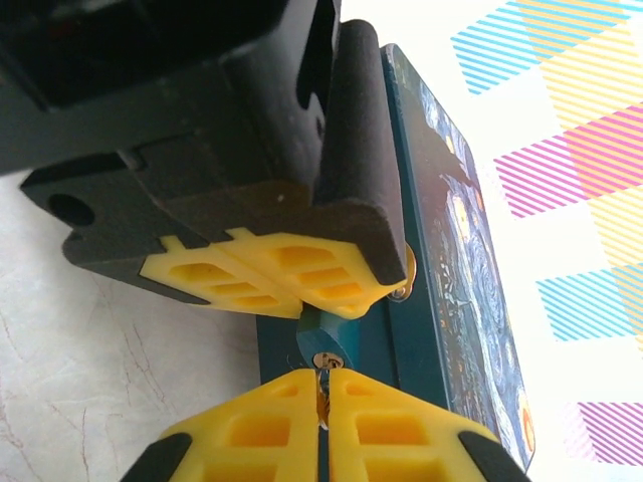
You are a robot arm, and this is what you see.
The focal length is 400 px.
Q1. Which is closer: the box at (467, 261), the padlock at (328, 359)?
A1. the padlock

Q2. Depth of the point at (522, 187) minus depth of the point at (36, 214)?
A2. 0.377 m

Q3. Straight-line distance, the box at (467, 261) to the padlock at (328, 359)?
A3. 0.094 m

Q4. Camera distance of the point at (208, 431)?
A4. 0.065 m

